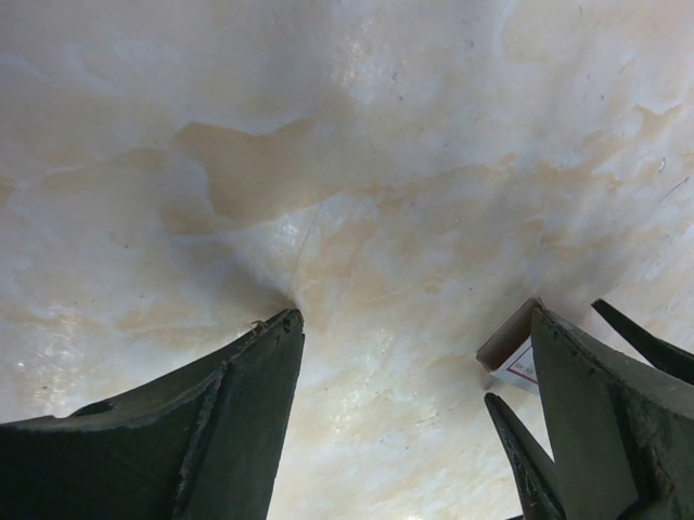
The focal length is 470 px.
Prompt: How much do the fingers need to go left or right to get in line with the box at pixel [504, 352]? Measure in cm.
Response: About 4.1 centimetres to the right, I think.

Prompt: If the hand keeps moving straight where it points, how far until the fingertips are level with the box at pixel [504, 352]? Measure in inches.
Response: Roughly 1.0 inches ahead of the tips.

